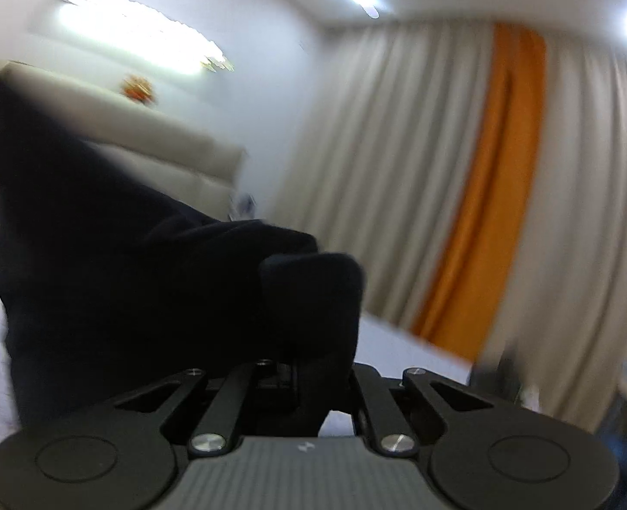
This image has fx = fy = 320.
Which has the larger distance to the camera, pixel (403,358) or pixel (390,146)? Pixel (390,146).
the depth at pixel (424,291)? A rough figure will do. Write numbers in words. Five feet.
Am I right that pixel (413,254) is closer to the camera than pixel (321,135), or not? Yes.
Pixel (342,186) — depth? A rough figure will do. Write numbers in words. Seven feet.
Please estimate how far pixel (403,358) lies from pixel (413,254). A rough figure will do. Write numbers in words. Three feet.
